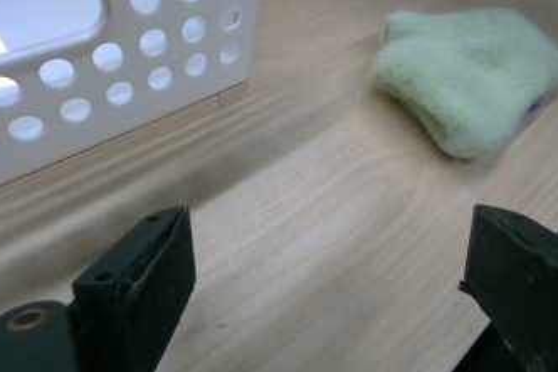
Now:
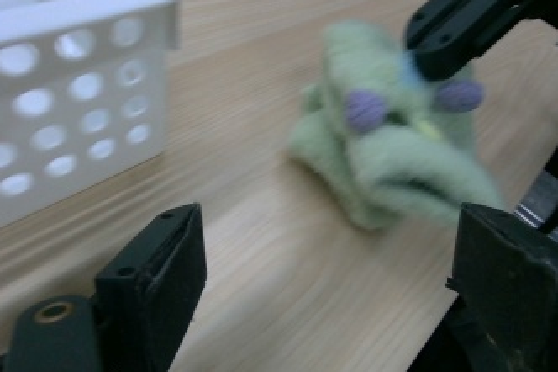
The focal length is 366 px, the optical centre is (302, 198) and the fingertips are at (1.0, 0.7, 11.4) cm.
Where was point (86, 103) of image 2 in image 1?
[188, 7]
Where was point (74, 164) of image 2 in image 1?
[171, 78]
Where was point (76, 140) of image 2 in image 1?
[175, 50]
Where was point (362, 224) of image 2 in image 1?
[452, 154]
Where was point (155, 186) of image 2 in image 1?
[241, 111]
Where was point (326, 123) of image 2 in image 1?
[412, 52]
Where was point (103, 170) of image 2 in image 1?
[195, 89]
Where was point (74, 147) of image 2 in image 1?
[173, 58]
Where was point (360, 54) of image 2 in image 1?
out of view
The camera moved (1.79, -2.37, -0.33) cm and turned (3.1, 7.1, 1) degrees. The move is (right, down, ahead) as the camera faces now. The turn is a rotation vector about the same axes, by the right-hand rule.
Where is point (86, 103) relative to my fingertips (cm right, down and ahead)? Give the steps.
Same point in image 1: (188, 7)
Lens distortion: small
Without the rotation = (188, 7) rotated by (-3.1, -7.1, -1) degrees = (137, 26)
Disparity in y = 26 - 103 = -77 px
Pixels from centre = 26 - 198 = -172 px
Depth = (focal length · move down - pixels from centre · move ahead) / disparity = (366 · (-2.37) - (-172) · (-0.33)) / (-77) = (-867.42 - 56.76) / (-77) = -924.18 / (-77) = 12.0 cm
Right of the camera = (x - centre x) · depth / focal length = (86 - 302) · 12.0 / 366 = -7.1 cm
Down from the camera = (y - centre y) · depth / focal length = (103 - 198) · 12.0 / 366 = -3.1 cm
From the fingertips = (right, down, depth) - fingertips = (-7.1, -3.1, 12.0) - (1.0, 0.7, 11.4) = (-8.1, -3.8, 0.6) cm
Between the fingers? no
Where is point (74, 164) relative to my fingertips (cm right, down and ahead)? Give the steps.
Same point in image 1: (171, 78)
Lens distortion: small
Without the rotation = (171, 78) rotated by (-3.1, -7.1, -1) degrees = (118, 96)
Disparity in y = 96 - 164 = -68 px
Pixels from centre = 96 - 198 = -102 px
Depth = (focal length · move down - pixels from centre · move ahead) / disparity = (366 · (-2.37) - (-102) · (-0.33)) / (-68) = (-867.42 - 33.66) / (-68) = -901.08 / (-68) = 13.3 cm
Right of the camera = (x - centre x) · depth / focal length = (74 - 302) · 13.3 / 366 = -8.3 cm
Down from the camera = (y - centre y) · depth / focal length = (164 - 198) · 13.3 / 366 = -1.2 cm
From the fingertips = (right, down, depth) - fingertips = (-8.3, -1.2, 13.3) - (1.0, 0.7, 11.4) = (-9.3, -1.9, 1.9) cm
Between the fingers? no
